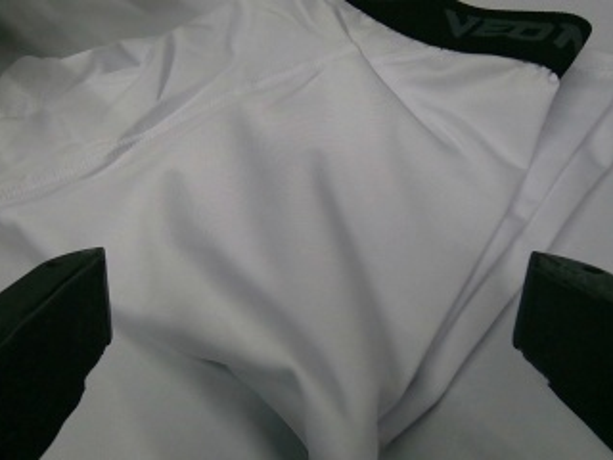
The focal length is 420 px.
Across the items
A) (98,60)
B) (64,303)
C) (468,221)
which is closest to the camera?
(64,303)

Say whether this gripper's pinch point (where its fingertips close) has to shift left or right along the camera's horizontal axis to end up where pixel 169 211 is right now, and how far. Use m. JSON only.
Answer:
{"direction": "left", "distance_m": 0.049}

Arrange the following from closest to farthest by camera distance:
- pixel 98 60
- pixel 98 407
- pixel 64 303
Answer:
1. pixel 64 303
2. pixel 98 407
3. pixel 98 60

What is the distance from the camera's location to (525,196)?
0.505 feet

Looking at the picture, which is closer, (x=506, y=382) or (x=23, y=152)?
(x=506, y=382)

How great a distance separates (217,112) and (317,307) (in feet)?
0.348

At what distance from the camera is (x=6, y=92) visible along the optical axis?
0.197 m

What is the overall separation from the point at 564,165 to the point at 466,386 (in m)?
0.093

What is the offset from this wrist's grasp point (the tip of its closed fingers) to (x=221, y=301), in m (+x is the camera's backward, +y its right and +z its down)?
(-0.007, -0.024, 0.015)

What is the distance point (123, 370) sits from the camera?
0.424ft

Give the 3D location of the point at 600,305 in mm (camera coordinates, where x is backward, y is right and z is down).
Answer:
(-71, 47, 12)

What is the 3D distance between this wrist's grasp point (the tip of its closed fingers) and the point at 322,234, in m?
0.031

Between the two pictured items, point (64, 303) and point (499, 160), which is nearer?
point (64, 303)

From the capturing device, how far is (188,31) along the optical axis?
0.708ft

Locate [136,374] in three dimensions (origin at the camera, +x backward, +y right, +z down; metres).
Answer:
(-0.129, -0.054, 0.046)

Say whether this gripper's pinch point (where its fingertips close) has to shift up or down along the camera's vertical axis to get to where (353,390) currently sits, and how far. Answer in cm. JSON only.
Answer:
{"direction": "down", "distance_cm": 3.1}

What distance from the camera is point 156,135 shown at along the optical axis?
17.5cm

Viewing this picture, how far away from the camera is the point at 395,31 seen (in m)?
0.205

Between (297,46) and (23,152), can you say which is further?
(297,46)

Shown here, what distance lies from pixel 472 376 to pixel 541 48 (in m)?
0.133

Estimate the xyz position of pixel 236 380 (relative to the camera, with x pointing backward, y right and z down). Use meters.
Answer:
(-0.127, -0.022, 0.046)

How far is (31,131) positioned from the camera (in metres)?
0.174

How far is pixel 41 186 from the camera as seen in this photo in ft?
0.519

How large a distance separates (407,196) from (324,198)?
0.098 feet

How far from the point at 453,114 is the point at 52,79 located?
0.613 feet

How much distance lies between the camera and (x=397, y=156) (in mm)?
166
